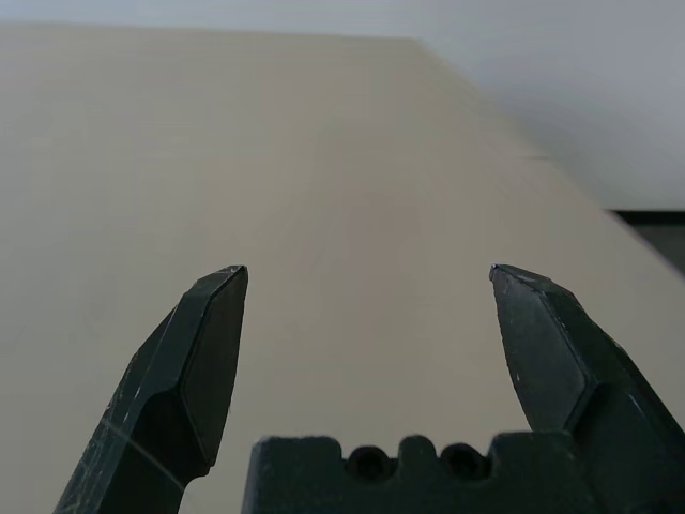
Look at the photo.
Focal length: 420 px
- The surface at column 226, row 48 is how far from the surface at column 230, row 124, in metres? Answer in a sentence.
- The surface at column 230, row 124 and the surface at column 226, row 48 sit about 0.376 m from each other.
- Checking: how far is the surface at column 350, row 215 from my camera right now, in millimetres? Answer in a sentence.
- The z-distance from the camera to the surface at column 350, row 215 is 329 mm.
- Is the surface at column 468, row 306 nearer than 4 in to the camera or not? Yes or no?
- No
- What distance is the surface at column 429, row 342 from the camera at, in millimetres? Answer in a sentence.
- The camera sees the surface at column 429, row 342 at a depth of 231 mm.
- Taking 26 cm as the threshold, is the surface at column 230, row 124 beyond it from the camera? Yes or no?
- Yes
